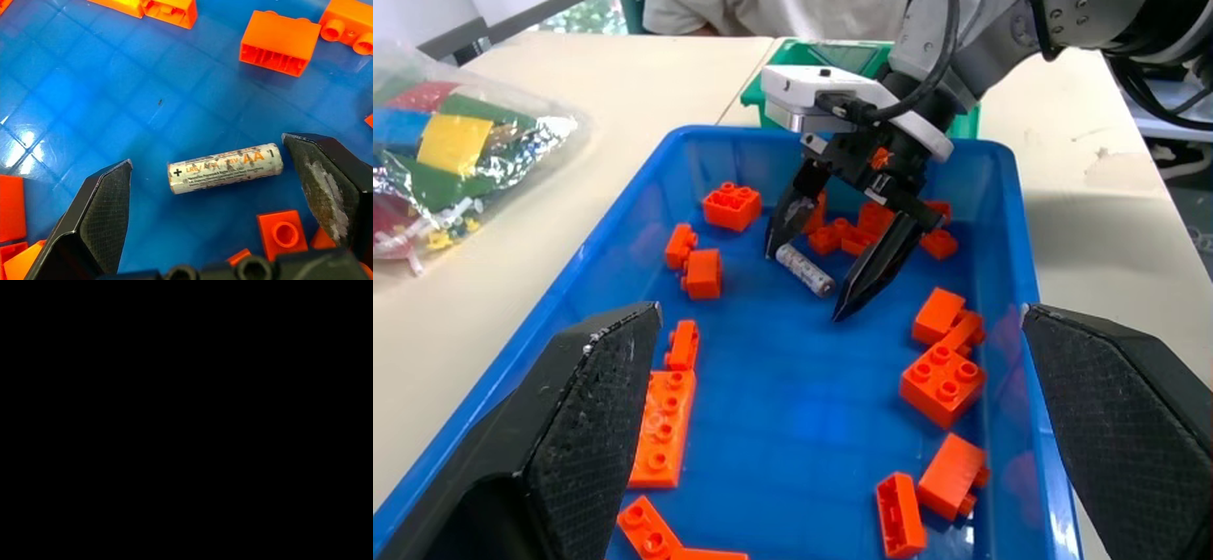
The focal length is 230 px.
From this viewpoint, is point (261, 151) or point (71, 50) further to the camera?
point (71, 50)

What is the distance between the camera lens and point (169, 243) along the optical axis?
105mm

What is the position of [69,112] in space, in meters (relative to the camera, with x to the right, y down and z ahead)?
(-0.066, -0.016, 0.132)

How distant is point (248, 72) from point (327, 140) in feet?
0.191

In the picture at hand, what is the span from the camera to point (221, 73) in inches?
4.92

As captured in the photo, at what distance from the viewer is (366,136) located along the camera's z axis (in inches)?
4.25

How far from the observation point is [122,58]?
0.136 m

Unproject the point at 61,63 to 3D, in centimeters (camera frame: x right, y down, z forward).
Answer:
(-7.6, -4.8, 14.2)

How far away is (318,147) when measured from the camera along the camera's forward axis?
0.249 feet

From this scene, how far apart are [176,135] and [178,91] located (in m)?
0.025

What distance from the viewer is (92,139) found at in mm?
126

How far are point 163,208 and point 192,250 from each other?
0.076 ft

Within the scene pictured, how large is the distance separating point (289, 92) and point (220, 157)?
51mm

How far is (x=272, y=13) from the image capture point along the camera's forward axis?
0.109m

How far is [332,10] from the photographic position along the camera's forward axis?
0.108 m

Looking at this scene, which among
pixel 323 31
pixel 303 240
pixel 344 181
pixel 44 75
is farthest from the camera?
pixel 44 75

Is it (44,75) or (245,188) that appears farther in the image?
(44,75)

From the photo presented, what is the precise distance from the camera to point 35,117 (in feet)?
0.440

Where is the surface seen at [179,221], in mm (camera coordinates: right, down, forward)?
(-2, 38, 107)

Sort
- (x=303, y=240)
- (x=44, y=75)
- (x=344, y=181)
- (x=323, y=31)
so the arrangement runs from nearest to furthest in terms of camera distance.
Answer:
(x=344, y=181)
(x=303, y=240)
(x=323, y=31)
(x=44, y=75)

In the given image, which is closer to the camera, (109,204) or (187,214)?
(109,204)

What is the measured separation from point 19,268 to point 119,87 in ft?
0.321

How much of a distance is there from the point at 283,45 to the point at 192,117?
0.054 m
